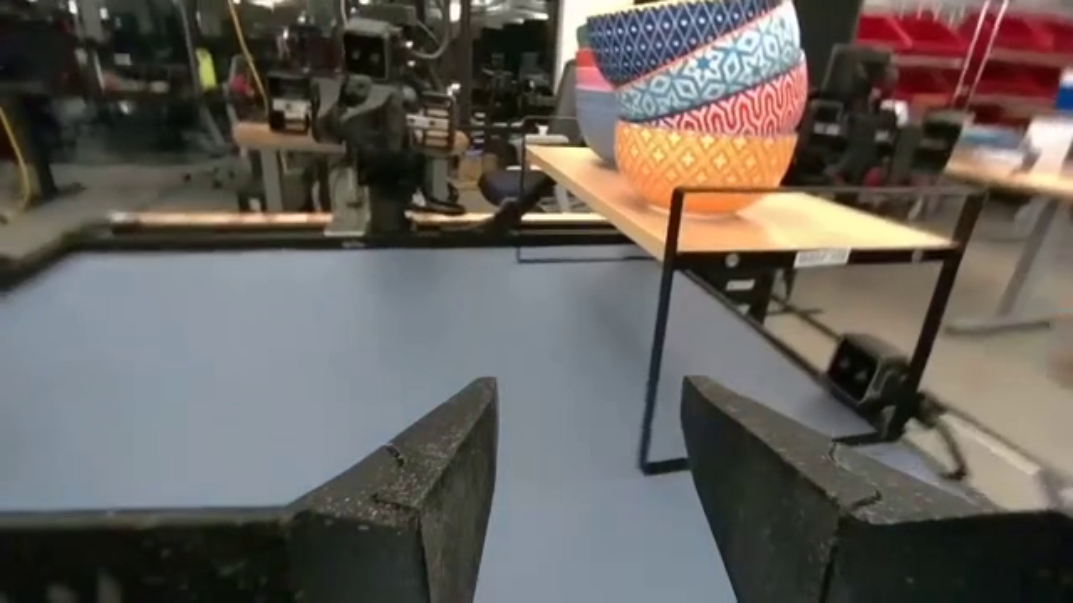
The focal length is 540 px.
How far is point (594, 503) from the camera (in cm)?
31.0
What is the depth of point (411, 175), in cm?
71.4
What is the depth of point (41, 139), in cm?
277.7
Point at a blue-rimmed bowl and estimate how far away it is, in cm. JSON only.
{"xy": [750, 56], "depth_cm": 29.9}
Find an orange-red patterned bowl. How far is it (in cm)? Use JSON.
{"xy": [668, 158], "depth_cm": 33.0}
